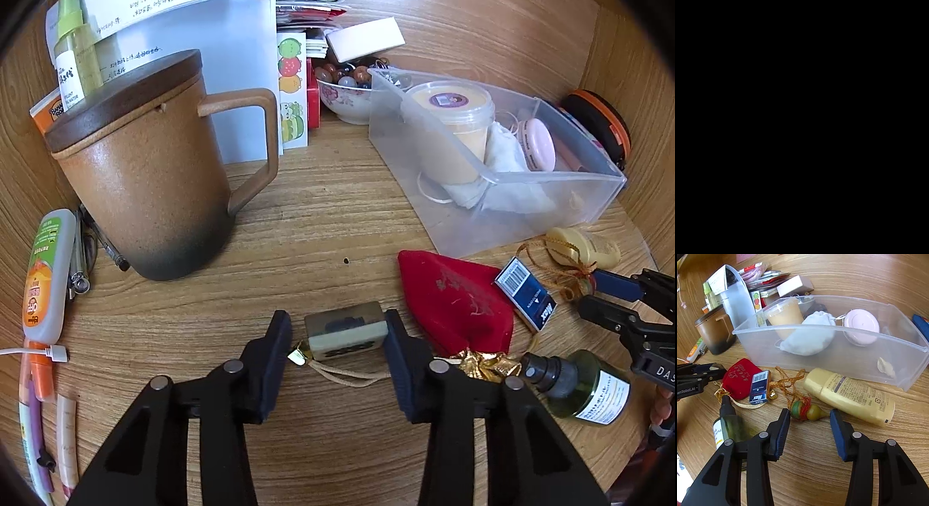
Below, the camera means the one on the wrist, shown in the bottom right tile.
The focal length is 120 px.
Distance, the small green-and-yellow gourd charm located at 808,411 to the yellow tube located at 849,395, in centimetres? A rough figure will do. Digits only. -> 4
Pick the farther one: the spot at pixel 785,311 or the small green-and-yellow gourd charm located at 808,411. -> spot at pixel 785,311
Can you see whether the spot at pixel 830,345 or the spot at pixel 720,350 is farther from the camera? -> spot at pixel 720,350
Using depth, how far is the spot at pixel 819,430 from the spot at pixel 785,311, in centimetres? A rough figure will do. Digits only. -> 18
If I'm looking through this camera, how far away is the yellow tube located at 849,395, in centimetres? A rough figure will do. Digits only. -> 11
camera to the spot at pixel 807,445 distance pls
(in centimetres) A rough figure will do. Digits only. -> 11
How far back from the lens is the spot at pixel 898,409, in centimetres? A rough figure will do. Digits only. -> 11
